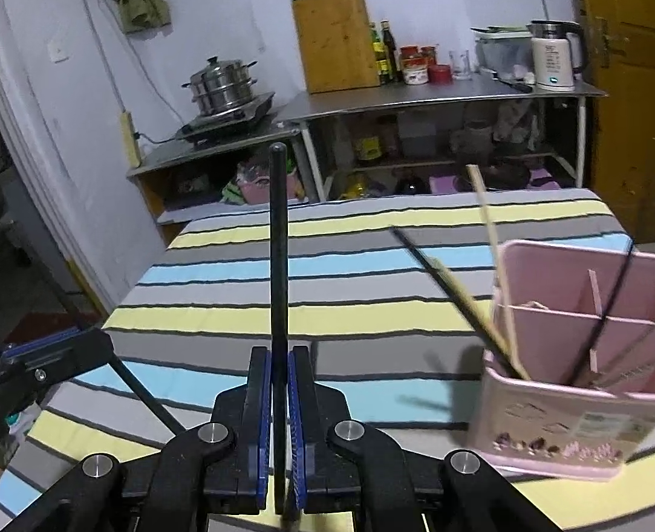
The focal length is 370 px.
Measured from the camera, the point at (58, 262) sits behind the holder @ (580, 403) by 1415 mm.
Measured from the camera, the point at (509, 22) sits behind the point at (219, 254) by 611 mm.
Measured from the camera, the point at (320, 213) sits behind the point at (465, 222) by 110 mm.
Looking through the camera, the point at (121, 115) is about 1241 mm away.
